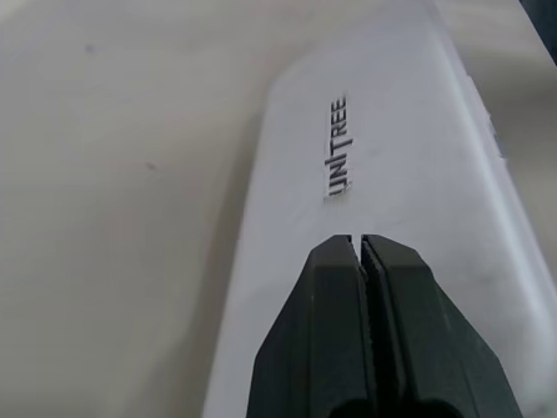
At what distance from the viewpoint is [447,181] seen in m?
0.124

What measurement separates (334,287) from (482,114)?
0.306 ft

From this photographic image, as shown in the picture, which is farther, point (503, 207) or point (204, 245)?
point (204, 245)

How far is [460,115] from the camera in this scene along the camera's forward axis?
0.455ft

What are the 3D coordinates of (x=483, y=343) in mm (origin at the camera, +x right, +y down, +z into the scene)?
(29, 19, 66)

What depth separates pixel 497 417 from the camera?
2.26 inches

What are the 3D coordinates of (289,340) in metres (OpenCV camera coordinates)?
(0.001, 0.018, 0.067)

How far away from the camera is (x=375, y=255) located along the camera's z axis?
86 millimetres

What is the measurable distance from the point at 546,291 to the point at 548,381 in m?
0.018

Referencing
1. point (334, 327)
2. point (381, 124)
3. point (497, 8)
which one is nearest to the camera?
point (334, 327)

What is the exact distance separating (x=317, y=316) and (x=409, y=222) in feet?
0.201

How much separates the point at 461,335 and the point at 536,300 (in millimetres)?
35

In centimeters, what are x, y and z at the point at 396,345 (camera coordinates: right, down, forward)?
(1.6, 1.8, 6.5)

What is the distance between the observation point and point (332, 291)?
0.072 metres

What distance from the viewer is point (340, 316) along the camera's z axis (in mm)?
68

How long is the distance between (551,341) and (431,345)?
0.038 metres

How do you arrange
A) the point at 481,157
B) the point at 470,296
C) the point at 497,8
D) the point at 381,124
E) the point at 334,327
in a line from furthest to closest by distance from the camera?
the point at 497,8
the point at 381,124
the point at 481,157
the point at 470,296
the point at 334,327

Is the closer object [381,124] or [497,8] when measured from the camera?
[381,124]

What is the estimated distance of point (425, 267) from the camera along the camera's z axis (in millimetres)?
78

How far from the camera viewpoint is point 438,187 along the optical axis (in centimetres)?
12.5

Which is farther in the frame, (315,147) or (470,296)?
(315,147)

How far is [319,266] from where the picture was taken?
7.9 cm

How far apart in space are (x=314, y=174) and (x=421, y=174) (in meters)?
0.043
